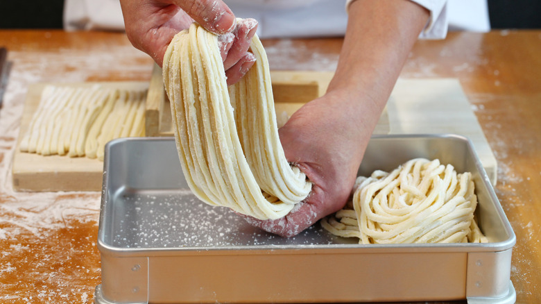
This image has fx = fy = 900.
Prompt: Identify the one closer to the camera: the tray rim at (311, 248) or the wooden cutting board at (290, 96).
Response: tray rim

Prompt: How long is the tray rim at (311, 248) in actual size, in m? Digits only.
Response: 0.312

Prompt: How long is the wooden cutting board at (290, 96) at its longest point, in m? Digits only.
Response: 0.484

